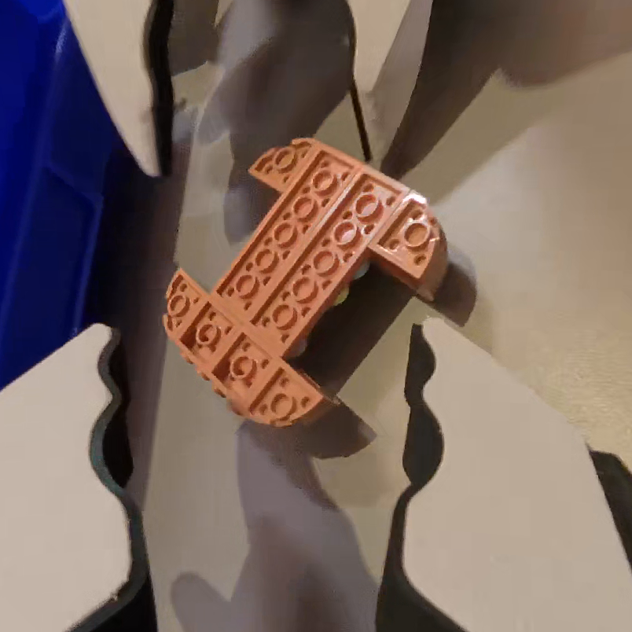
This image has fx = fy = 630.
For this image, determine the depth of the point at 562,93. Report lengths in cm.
Roughly 16.4 cm
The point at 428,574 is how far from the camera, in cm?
Roughly 7.1 cm
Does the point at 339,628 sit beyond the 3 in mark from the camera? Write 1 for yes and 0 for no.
1
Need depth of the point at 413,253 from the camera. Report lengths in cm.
Roughly 14.3 cm
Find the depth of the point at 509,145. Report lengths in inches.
Roughly 6.5 in
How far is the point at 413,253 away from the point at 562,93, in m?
Roughly 0.059 m
